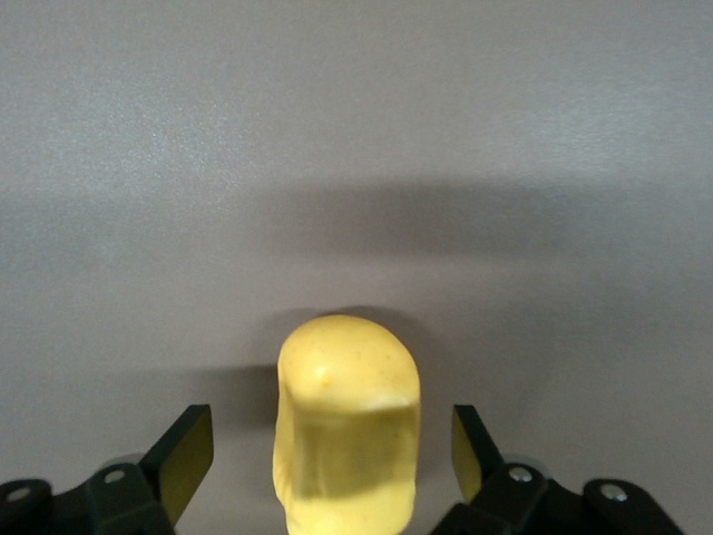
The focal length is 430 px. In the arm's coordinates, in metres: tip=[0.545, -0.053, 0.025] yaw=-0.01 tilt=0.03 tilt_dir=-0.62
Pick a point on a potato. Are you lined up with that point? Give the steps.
Potato: at (348, 424)
Where the gripper would land: (332, 435)
Gap right in the picture ≈ 0.007 m
Gap up in the picture ≈ 0.012 m
Picture right, in the arm's axes = (cos(yaw), sin(yaw)) = (cos(-0.01), sin(-0.01)) = (1.000, -0.010)
Picture up, in the arm's axes = (-sin(yaw), cos(yaw)) = (0.010, 1.000)
Move = gap right × picture right + gap up × picture up = 0.007 × (1.000, -0.010) + 0.012 × (0.010, 1.000) = (0.007, 0.012) m
Goal = tip + move = (0.545, -0.053) + (0.007, 0.012) = (0.552, -0.041) m
Length of the move = √(0.007² + 0.012²) = 0.014 m
Lined up (within 0.02 m)? 0.014 < 0.02, so yes
